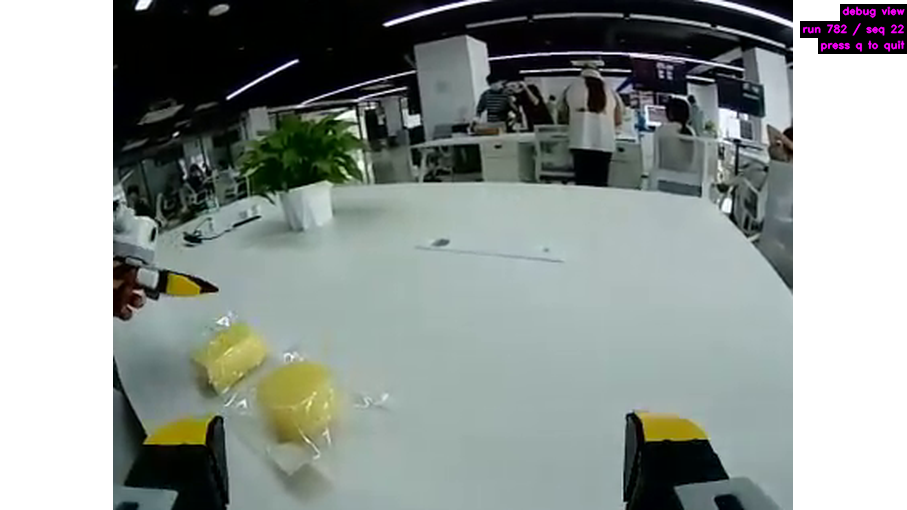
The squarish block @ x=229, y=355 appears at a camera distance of thirteen inches.
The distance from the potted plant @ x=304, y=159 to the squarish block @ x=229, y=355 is twenty-four inches.
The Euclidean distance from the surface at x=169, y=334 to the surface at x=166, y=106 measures two hundred seventy-three inches.
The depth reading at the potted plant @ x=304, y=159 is thirty-one inches.
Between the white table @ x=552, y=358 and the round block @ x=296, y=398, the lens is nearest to the round block.
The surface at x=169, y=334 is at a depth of seventeen inches.
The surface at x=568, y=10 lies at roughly one hundred fifty-one inches from the camera.
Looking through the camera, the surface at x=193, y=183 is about one hundred ninety-six inches away.
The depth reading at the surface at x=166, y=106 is one hundred sixty-seven inches.
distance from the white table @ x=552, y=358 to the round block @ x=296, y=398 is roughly ten inches
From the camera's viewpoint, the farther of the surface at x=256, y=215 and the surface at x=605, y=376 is the surface at x=256, y=215.
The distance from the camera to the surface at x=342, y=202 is forty-six inches.
